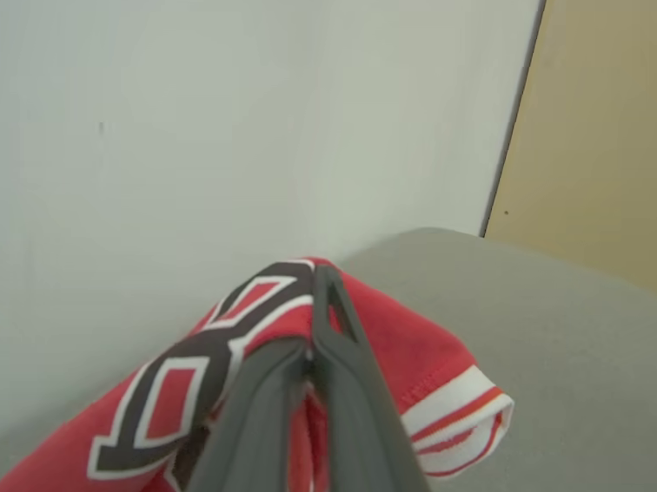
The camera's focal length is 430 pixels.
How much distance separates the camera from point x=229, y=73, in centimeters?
49.3 centimeters

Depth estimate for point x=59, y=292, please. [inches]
16.1 inches

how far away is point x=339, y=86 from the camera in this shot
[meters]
0.632 meters

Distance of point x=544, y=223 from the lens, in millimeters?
1365 millimeters

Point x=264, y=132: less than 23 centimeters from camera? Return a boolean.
False

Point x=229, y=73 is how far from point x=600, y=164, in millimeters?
1175 millimeters

